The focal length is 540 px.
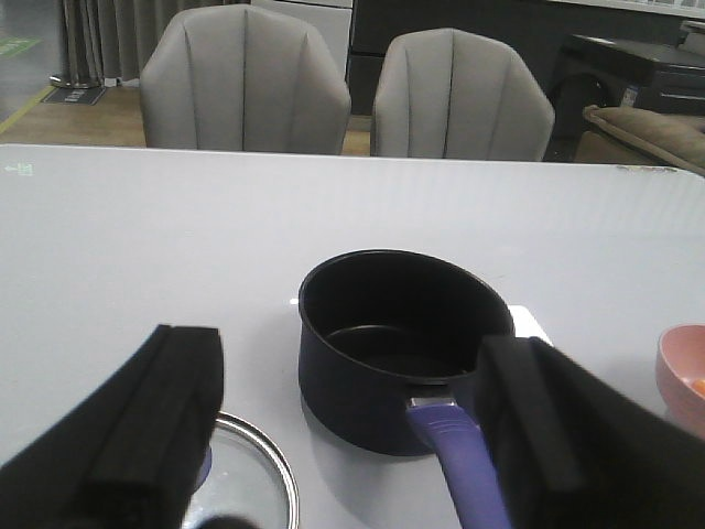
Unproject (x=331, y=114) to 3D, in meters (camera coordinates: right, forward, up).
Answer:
(-0.048, 1.189, 0.281)

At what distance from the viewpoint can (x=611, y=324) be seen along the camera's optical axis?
601mm

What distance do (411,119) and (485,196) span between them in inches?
18.55

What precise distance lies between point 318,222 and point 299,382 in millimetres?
302

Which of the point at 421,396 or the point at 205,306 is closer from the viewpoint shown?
the point at 421,396

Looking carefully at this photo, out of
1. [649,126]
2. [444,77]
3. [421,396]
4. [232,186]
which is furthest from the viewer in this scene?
[649,126]

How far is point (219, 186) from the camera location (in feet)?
2.547

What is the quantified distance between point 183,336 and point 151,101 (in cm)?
106.9

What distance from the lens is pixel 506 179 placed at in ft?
3.122

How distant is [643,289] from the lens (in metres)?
0.683

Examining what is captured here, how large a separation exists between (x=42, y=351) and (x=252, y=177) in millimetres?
419

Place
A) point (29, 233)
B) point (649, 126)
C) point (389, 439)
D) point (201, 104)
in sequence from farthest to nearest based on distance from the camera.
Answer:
point (649, 126) > point (201, 104) > point (29, 233) > point (389, 439)

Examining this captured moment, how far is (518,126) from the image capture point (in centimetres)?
131.6

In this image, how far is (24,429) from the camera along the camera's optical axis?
1.282 ft

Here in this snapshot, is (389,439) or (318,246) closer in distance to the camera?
(389,439)

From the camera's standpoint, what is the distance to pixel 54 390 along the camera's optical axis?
425 mm

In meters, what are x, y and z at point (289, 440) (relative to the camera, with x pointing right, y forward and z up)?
(-0.048, 0.411, -0.149)

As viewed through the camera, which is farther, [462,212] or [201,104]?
[201,104]

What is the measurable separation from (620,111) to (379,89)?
917 mm

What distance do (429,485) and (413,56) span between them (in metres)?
1.073

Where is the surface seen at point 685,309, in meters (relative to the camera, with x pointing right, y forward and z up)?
(0.398, 0.657, -0.080)

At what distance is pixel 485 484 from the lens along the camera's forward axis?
277 millimetres

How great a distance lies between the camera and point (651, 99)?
69.97 inches
